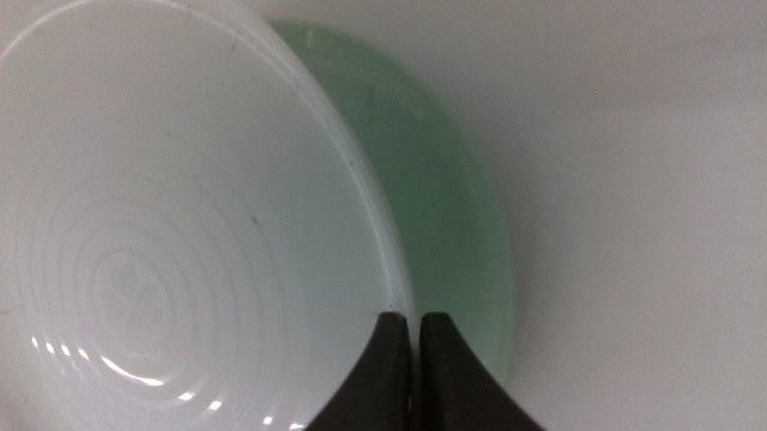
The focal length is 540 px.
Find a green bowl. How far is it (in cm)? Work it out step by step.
Position in the image: (438, 184)
Endpoints: (348, 35), (510, 354)
Size in the image = sqrt((510 - 348)^2 + (354 - 35)^2) = 358 px
Actual size: about 12.8 cm
Distance = focal length * actual size / size in the image = 540 * 12.8 / 358 = 19.3 cm
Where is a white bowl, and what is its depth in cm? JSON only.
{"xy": [204, 277], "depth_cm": 13.5}
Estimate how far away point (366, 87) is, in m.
0.200
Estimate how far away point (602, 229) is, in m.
0.168
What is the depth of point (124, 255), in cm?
14.2
